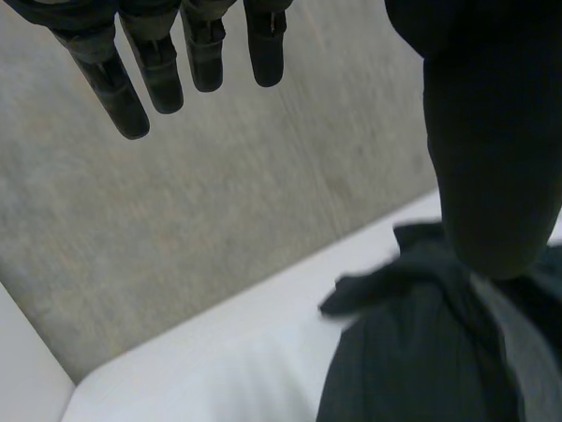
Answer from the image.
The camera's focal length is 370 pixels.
Q1. Depth of pixel 106,123 from the viewer? In centimetres, please. Leave out the unit.
A1. 60

Q2. depth of pixel 170,354
In centimetres, please. Leave out the unit.
A2. 60

Q3. Looking at this photo, what's the depth of pixel 74,90? In centimetres, please. Leave out the unit.
A3. 58

